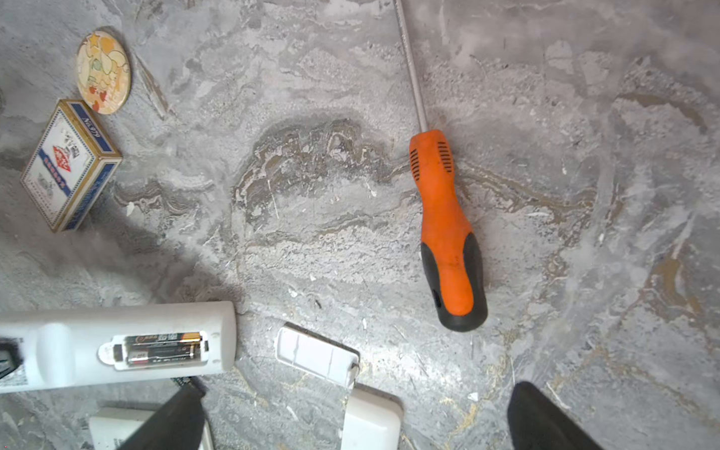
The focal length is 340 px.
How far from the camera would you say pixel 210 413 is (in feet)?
0.909

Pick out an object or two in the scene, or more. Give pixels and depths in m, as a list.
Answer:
- long white remote control [64, 349]: 0.213 m
- orange-handled screwdriver [447, 239]: 0.174 m

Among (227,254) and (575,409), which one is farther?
(227,254)

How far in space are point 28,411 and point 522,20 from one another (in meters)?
0.556

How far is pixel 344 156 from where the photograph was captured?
0.212 metres

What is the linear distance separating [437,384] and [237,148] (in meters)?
0.199

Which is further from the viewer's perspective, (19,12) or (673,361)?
(19,12)

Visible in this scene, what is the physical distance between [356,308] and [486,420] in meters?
0.101

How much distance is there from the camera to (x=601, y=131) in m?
0.171

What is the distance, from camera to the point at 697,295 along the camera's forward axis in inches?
6.69

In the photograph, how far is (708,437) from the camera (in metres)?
0.178

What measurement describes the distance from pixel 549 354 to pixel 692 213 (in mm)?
96

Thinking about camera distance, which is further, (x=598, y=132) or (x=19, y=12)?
(x=19, y=12)

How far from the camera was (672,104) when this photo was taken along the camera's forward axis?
161 mm

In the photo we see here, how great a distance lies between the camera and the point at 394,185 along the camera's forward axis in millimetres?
206

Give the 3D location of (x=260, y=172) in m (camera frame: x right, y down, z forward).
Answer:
(-0.070, -0.035, 0.232)

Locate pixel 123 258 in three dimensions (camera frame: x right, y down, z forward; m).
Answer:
(-0.201, 0.026, 0.282)

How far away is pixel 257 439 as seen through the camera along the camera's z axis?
0.873ft
